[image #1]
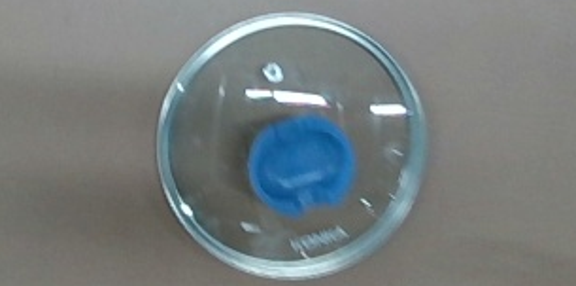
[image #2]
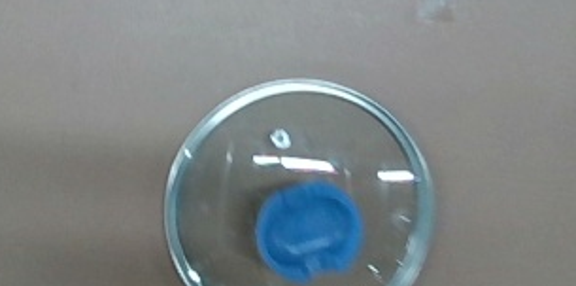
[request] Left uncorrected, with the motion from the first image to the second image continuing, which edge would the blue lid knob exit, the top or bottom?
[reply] bottom
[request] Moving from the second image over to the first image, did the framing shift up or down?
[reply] down
